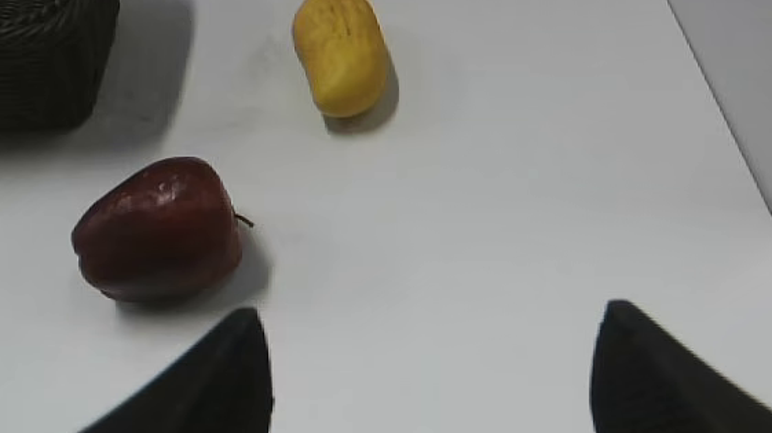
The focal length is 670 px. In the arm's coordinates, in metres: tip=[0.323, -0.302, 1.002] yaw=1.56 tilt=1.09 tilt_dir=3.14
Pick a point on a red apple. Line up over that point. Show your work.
Red apple: at (158, 230)
Where the gripper would land: below the image
Error right in the image ≈ -0.144 m
Error up in the image ≈ 0.162 m
Image right, in the arm's axes = (cos(yaw), sin(yaw)) = (cos(1.56), sin(1.56)) = (0.011, 1.000)
Image up, in the arm's axes = (-sin(yaw), cos(yaw)) = (-1.000, 0.011)
Move = error right × image right + error up × image up = -0.144 × (0.011, 1.000) + 0.162 × (-1.000, 0.011) = (-0.164, -0.142) m
Goal = tip + move = (0.323, -0.302) + (-0.164, -0.142) = (0.159, -0.444) m
Length of the move = √((-0.164)² + (-0.142)²) = 0.217 m
Lined up before the move (within 0.02 m)? 0.217 ≥ 0.02, so no
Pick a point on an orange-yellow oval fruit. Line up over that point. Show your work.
Orange-yellow oval fruit: at (341, 48)
Where the gripper would land: below the image
Error right in the image ≈ -0.063 m
Error up in the image ≈ 0.330 m
Image right, in the arm's axes = (cos(yaw), sin(yaw)) = (cos(1.56), sin(1.56)) = (0.011, 1.000)
Image up, in the arm's axes = (-sin(yaw), cos(yaw)) = (-1.000, 0.011)
Move = error right × image right + error up × image up = -0.063 × (0.011, 1.000) + 0.330 × (-1.000, 0.011) = (-0.331, -0.059) m
Goal = tip + move = (0.323, -0.302) + (-0.331, -0.059) = (-0.008, -0.361) m
Length of the move = √((-0.331)² + (-0.059)²) = 0.336 m
Lined up before the move (within 0.02 m)? 0.336 ≥ 0.02, so no
